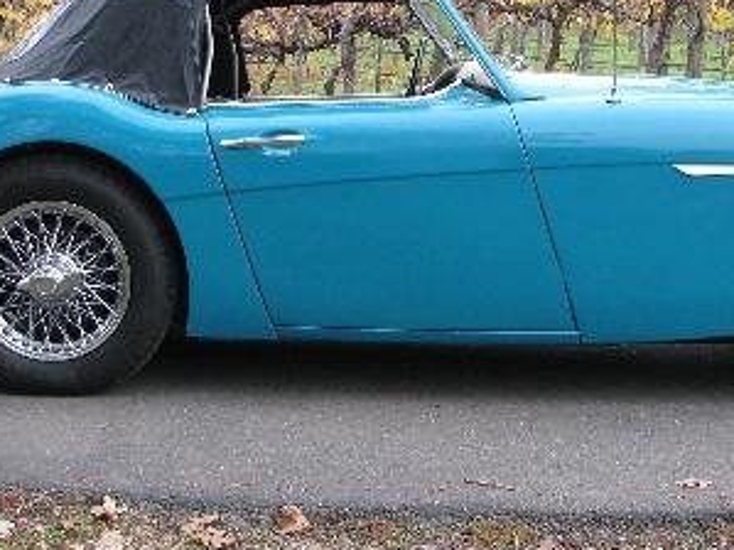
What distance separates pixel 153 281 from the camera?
523cm

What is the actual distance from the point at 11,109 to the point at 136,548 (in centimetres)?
191

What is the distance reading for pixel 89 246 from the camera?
5.30 meters

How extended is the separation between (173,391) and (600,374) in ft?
5.20

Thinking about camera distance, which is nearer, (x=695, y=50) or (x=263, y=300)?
(x=263, y=300)

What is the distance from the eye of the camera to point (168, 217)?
5256 millimetres

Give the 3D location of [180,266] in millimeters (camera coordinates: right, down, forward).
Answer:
(-632, -30, 5301)

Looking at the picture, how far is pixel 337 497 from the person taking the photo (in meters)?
4.32

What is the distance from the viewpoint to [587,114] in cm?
520

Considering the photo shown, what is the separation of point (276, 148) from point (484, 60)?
31.6 inches

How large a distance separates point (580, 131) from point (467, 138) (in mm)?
376

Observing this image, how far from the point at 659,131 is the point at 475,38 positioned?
73 cm

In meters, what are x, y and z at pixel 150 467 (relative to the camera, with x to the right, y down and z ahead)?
(-0.63, 0.56, 4.56)

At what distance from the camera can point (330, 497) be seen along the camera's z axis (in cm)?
432

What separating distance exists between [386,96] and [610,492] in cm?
175

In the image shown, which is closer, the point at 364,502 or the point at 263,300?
the point at 364,502

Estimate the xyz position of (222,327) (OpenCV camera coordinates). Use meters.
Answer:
(-0.49, 0.18, 5.29)

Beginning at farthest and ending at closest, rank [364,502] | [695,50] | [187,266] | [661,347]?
1. [695,50]
2. [661,347]
3. [187,266]
4. [364,502]

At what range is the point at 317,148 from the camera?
17.0 ft

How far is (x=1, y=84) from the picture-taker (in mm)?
5480

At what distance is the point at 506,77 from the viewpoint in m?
5.39

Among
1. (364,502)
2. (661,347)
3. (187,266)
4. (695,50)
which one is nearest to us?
(364,502)
